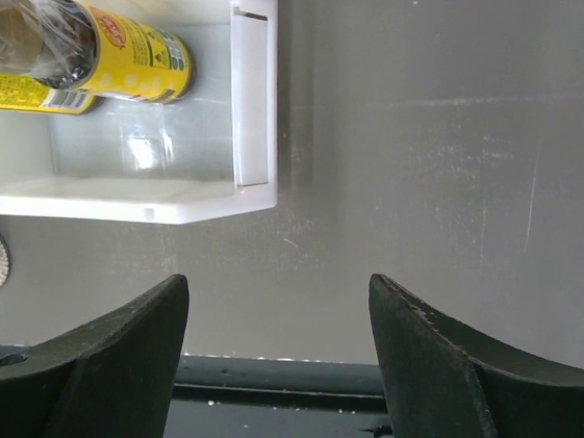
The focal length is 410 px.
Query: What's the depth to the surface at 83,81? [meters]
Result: I'd estimate 0.168 m.
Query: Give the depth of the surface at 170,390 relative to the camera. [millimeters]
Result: About 123 mm from the camera.
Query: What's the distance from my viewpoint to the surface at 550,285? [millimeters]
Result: I'd say 260 mm.
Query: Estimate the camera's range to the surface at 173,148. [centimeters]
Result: 27.8 cm, roughly.
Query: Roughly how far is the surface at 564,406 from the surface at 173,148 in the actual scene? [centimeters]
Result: I get 26.6 cm.
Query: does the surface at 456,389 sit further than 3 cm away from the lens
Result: yes
